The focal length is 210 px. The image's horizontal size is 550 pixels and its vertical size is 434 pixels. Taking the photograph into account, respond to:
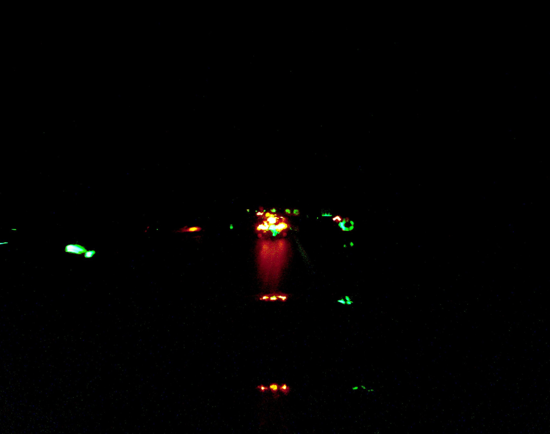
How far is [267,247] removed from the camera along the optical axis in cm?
1043

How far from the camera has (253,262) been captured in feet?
23.1

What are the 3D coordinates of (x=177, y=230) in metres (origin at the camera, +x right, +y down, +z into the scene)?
(-4.11, 0.61, 8.39)

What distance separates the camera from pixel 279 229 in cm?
1447

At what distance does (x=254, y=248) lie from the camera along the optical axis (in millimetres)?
10406

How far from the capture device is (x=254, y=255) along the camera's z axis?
839 cm

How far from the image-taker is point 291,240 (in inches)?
516

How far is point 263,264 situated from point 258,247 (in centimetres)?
395

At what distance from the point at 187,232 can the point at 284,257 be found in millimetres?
4664

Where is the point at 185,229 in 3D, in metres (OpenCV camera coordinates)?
(-4.04, 0.58, 8.87)

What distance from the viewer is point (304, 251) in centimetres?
883

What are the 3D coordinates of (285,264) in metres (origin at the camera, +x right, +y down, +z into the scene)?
(0.22, 1.61, 6.83)

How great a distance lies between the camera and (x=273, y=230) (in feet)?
47.6

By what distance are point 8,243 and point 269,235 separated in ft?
38.7

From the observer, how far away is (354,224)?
18.2 m
